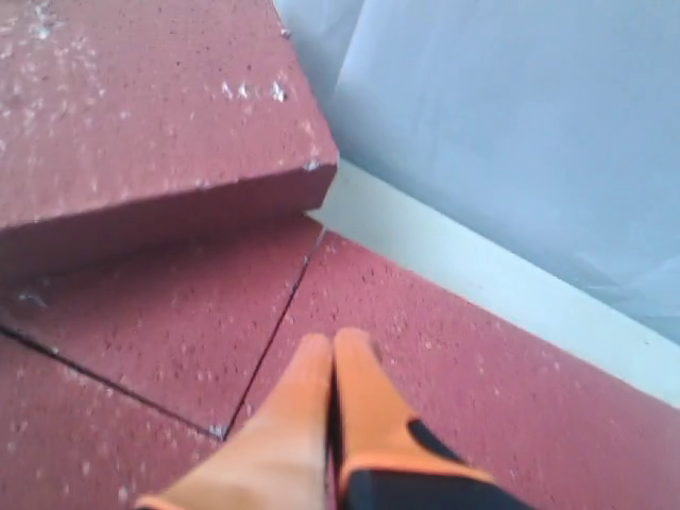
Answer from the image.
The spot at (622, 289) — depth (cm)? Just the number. 37.5
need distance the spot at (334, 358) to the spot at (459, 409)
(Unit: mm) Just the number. 186
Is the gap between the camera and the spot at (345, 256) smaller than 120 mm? no
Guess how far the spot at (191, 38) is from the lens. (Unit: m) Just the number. 0.255
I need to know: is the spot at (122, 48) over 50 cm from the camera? no
